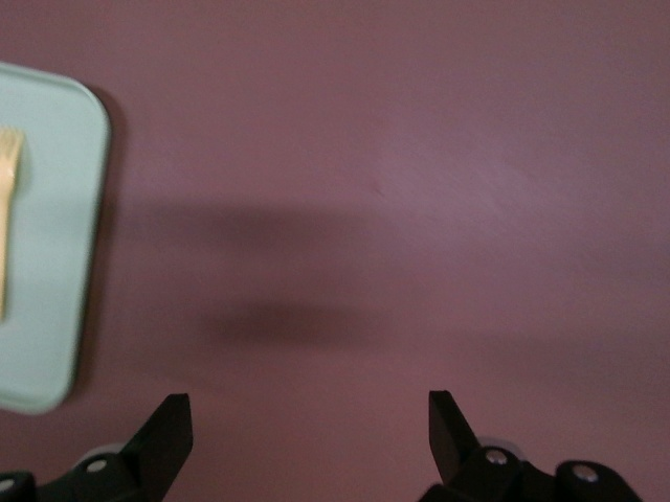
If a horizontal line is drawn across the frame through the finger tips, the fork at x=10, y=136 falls above it.
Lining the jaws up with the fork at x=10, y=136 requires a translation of 245 mm to the left and 133 mm up.
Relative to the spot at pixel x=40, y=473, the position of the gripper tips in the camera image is higher.
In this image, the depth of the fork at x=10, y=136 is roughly 316 mm.
